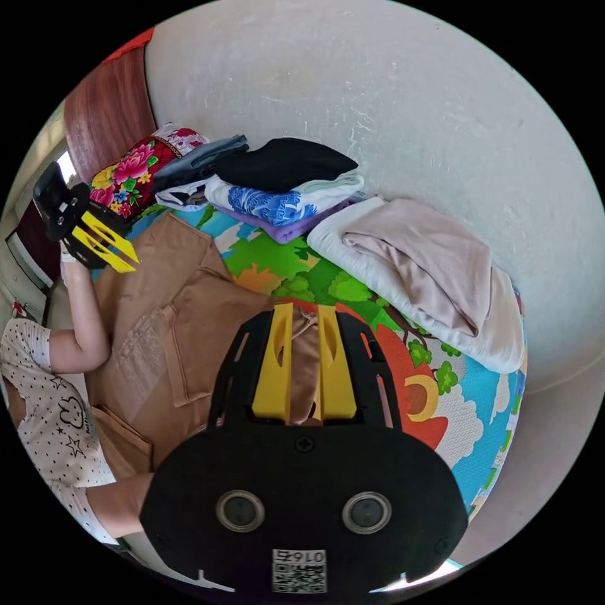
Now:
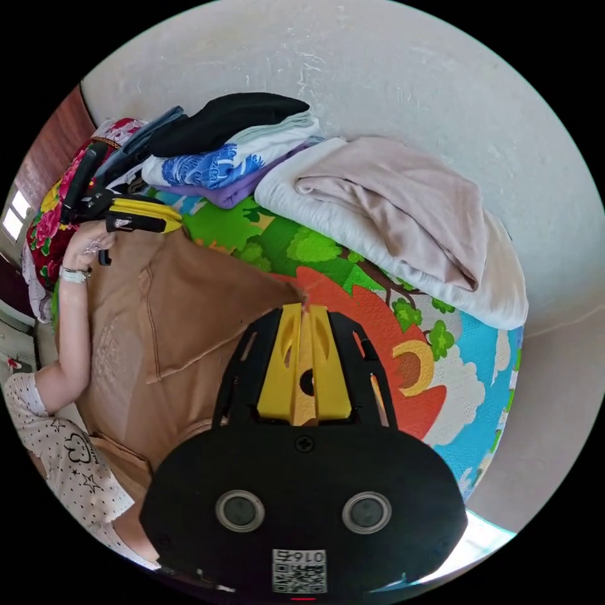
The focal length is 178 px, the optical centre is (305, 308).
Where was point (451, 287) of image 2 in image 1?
[457, 332]
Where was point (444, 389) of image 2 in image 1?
[446, 420]
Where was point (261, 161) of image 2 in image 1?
[316, 209]
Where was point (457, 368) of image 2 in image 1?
[459, 404]
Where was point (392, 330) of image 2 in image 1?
[406, 364]
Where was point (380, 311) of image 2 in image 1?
[397, 348]
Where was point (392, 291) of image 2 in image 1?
[409, 333]
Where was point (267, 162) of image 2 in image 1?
[320, 211]
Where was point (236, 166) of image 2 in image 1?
[297, 211]
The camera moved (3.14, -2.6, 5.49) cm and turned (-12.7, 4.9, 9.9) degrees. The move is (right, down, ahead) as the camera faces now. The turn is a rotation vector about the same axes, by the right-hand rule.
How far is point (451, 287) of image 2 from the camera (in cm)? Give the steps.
In image 1: (457, 332)
Lens distortion: too large to triangulate
Depth by eye ≈ 19.6 cm
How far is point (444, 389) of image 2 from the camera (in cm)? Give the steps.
In image 1: (446, 420)
Lens distortion: too large to triangulate
Depth by eye ≈ 19.7 cm
